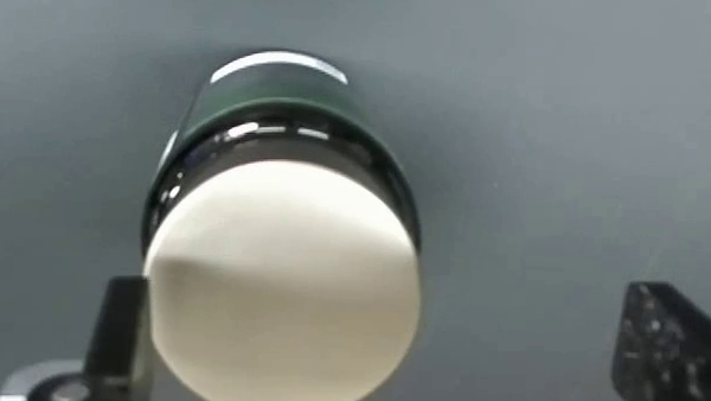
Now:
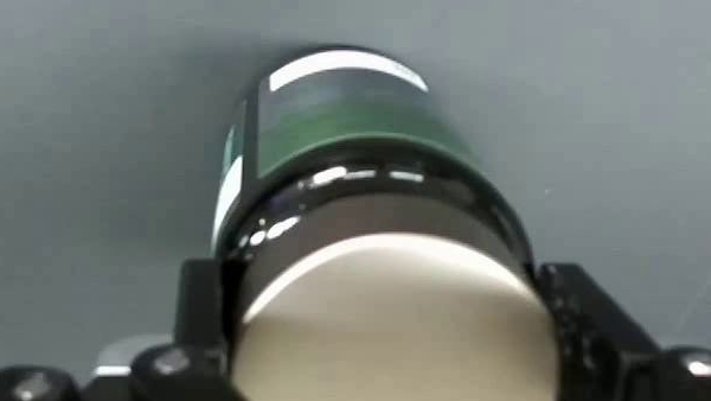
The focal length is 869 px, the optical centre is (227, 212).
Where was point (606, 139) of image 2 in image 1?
[546, 136]
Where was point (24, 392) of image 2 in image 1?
on the gripper
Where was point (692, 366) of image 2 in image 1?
on the gripper
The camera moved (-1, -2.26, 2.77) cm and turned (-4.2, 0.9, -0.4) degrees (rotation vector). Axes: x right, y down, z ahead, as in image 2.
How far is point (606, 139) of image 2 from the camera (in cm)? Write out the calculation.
In image 1: (546, 136)
Lens distortion: small
Corrected for the turn = (546, 136) rotated by (4.2, -0.9, 0.4) degrees = (534, 74)
Parallax in x = 534 - 606 = -72 px
Pixels from centre = 534 - 227 = 307 px
Depth = (focal length * move right - pixels from centre * move ahead) / parallax = (869 * (-1) - 307 * 2.77) / (-72) = (-869 - 850.39) / (-72) = -1719.39 / (-72) = 23.9 cm
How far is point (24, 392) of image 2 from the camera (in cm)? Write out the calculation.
In image 1: it moves with the camera, so can't triangulate
Depth by eye ≈ 11.2 cm
